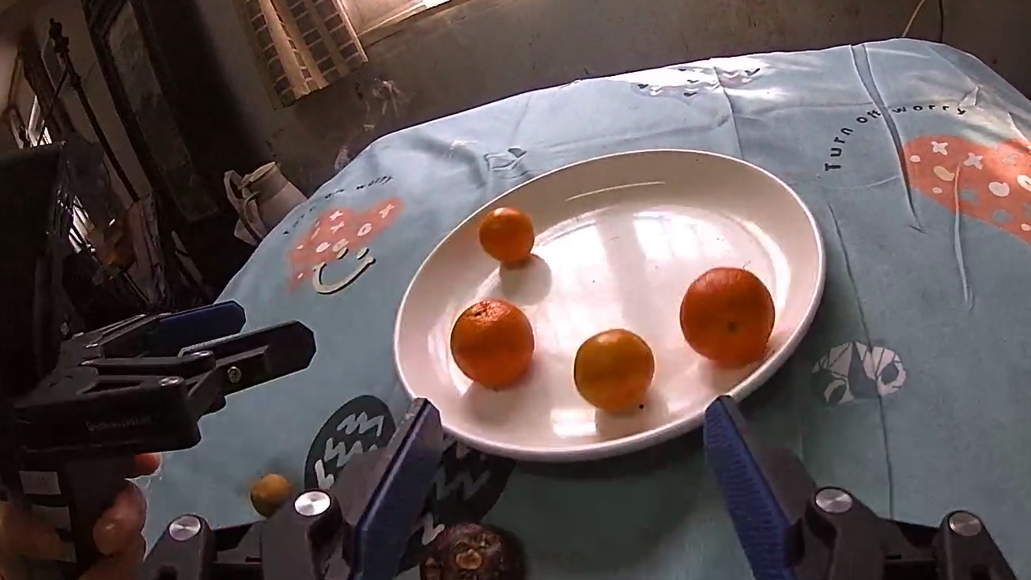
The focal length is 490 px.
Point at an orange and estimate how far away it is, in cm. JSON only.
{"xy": [727, 314], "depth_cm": 20.4}
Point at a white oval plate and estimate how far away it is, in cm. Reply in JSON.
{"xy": [662, 193], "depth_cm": 34.5}
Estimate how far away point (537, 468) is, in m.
0.22
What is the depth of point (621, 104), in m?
0.50
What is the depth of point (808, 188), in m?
0.29
